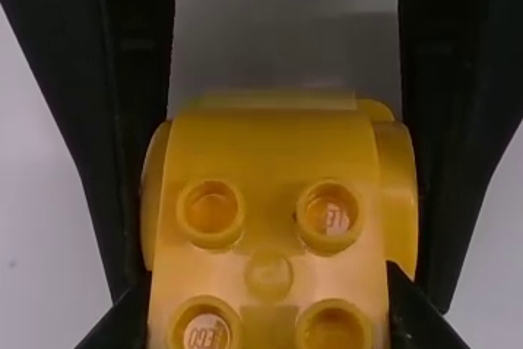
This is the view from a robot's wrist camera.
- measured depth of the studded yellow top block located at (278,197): 0.08 metres.
